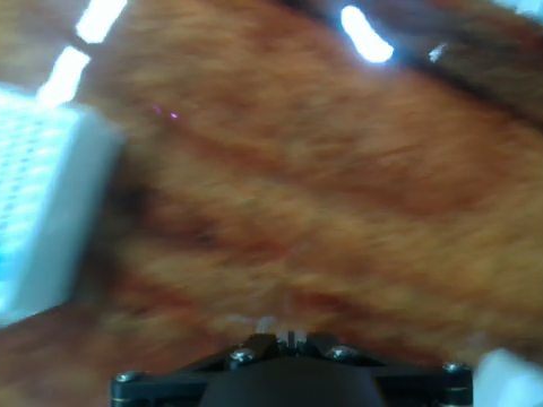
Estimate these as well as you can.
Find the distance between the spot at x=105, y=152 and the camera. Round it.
33 cm
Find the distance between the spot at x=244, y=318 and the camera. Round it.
33 cm
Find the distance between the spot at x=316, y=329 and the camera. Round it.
33 cm
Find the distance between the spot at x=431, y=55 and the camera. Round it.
33 cm
